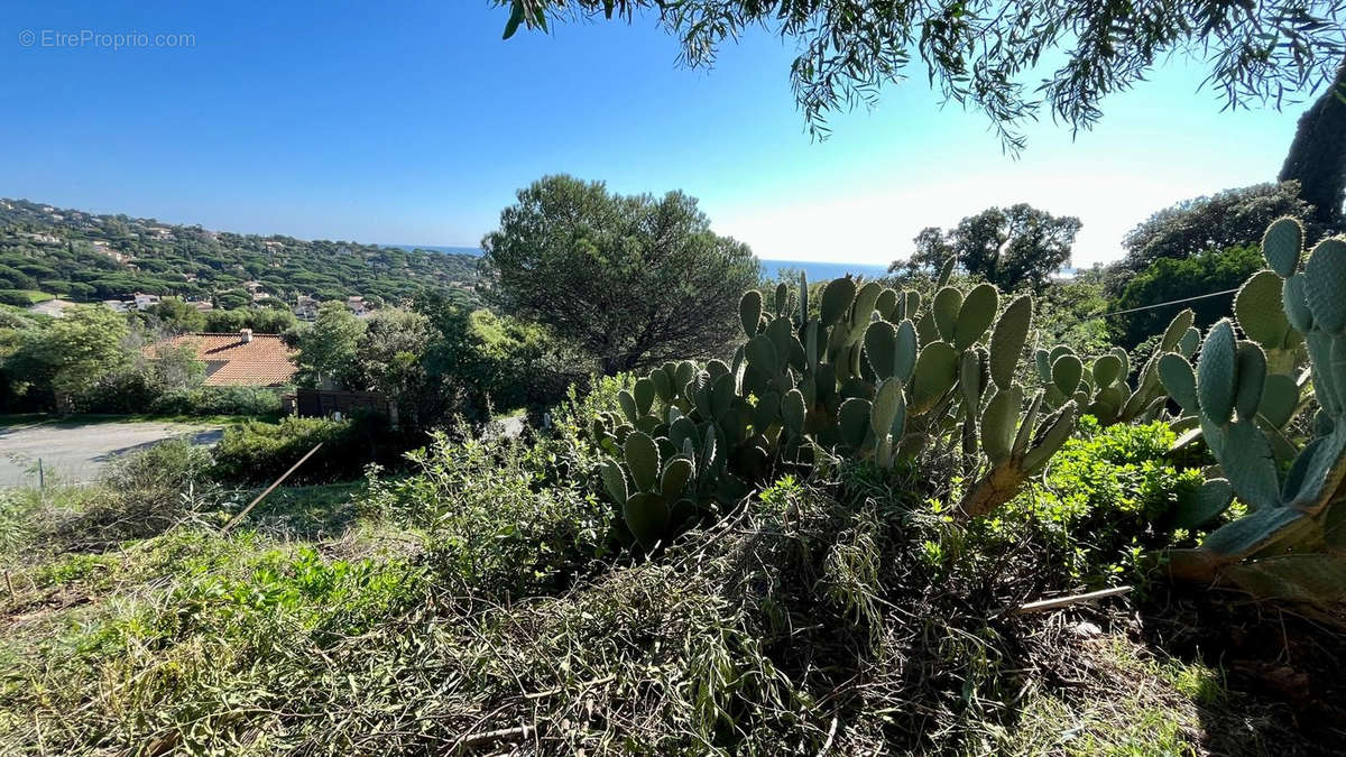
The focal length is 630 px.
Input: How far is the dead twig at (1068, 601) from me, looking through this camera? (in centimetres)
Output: 326.5 cm.
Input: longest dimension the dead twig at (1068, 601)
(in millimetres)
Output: 638 mm.
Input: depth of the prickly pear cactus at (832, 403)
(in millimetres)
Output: 4382 mm.
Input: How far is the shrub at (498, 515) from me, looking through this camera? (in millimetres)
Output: 3835 mm.
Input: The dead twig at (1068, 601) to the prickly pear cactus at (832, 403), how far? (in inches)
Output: 69.5 in.
